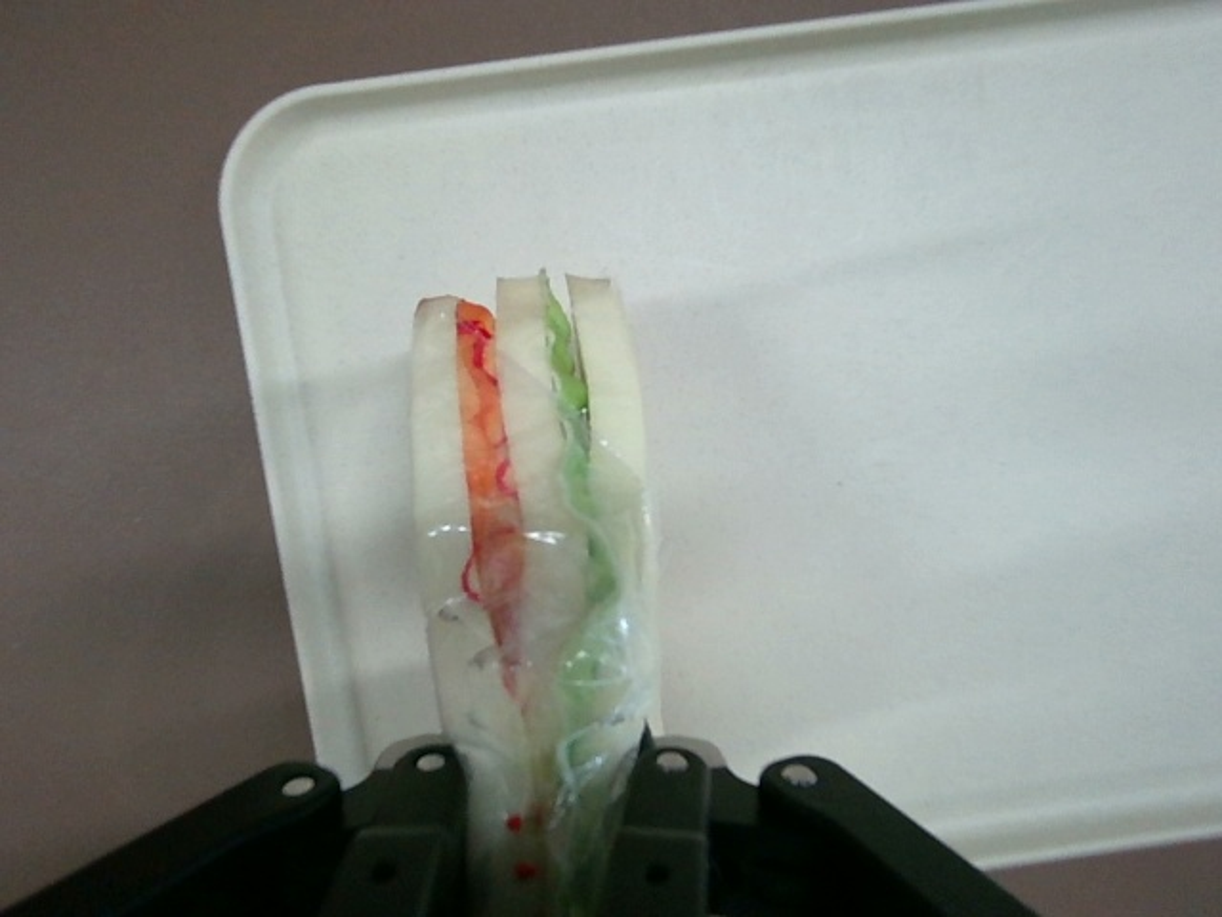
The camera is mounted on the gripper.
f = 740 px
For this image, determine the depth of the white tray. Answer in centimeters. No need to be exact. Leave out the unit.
23

